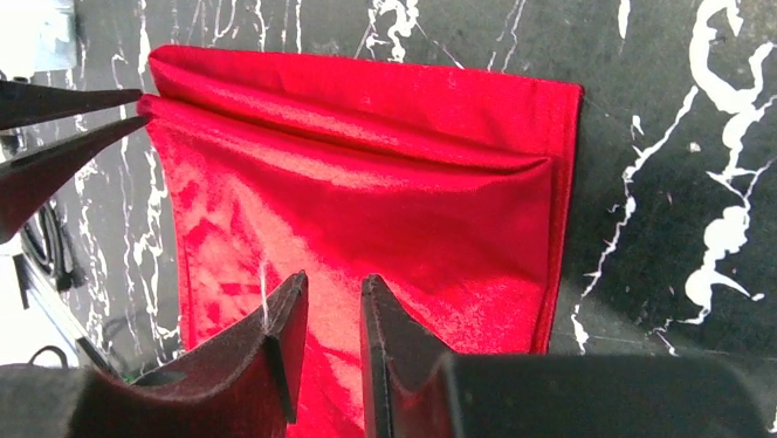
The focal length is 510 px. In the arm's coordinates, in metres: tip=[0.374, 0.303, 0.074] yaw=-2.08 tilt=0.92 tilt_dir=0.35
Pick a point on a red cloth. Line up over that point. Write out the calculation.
Red cloth: at (353, 168)
Going straight down, the gripper lands at: (433, 240)
Offset right in the image ≈ -0.033 m
Offset up in the image ≈ 0.023 m
Image right, in the arm's axes = (cos(yaw), sin(yaw)) = (cos(-2.08), sin(-2.08)) = (-0.487, -0.873)
Image up, in the arm's axes = (-sin(yaw), cos(yaw)) = (0.873, -0.487)
Move = offset right × image right + offset up × image up = -0.033 × (-0.487, -0.873) + 0.023 × (0.873, -0.487) = (0.036, 0.018) m
Goal = tip + move = (0.374, 0.303) + (0.036, 0.018) = (0.410, 0.321) m
Length of the move = √(0.036² + 0.018²) = 0.040 m
Already lined up (within 0.02 m)? 0.040 ≥ 0.02, so no
